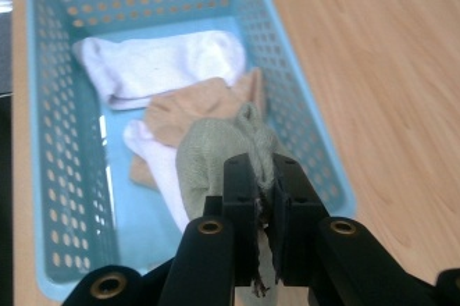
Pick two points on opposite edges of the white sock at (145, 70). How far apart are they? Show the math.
Real size ≈ 16.5 cm
Edge pixels: (88, 74), (245, 65)
Apparent size = √((245 - 88)² + (74 - 65)²) = 157 px
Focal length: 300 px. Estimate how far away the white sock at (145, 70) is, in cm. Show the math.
Depth = focal length · real size / apparent size = 300 · 16.5 / 157 = 31.5 cm
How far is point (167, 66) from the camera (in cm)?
32.5
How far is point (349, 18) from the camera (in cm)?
39.2
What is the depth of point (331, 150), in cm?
22.4
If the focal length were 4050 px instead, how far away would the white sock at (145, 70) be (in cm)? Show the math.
Depth = focal length · real size / apparent size = 4050 · 16.5 / 157 = 425.6 cm
